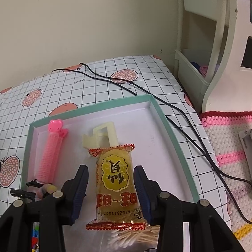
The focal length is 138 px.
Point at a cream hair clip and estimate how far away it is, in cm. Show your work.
Pixel: (101, 135)
Endpoints: (82, 140), (116, 133)
Apparent size = sqrt((116 - 82)**2 + (140 - 133)**2) = 35 px
True size ~ 4.8 cm
Depth = focal length * true size / apparent size = 138 * 4.8 / 35 = 18.9 cm
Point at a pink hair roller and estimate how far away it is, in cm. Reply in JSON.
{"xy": [52, 154], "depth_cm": 19.6}
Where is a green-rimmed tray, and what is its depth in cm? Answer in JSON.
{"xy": [170, 132], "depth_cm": 18.5}
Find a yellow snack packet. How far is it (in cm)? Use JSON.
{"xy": [117, 184], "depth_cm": 12.6}
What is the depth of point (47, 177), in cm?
17.5
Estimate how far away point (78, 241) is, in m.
0.136
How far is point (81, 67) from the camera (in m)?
0.378
